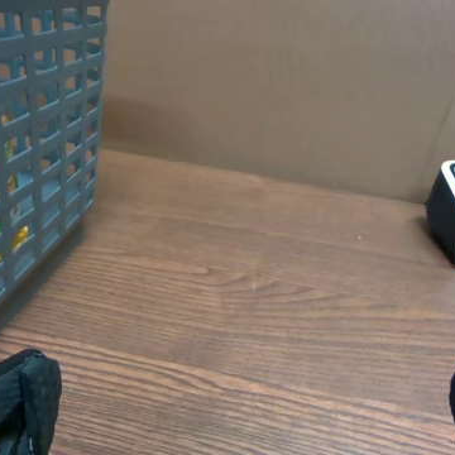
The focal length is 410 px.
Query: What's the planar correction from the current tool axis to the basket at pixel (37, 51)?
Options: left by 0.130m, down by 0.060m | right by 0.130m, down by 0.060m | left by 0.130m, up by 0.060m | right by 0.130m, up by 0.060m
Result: left by 0.130m, up by 0.060m
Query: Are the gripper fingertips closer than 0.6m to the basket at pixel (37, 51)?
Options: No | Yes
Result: Yes
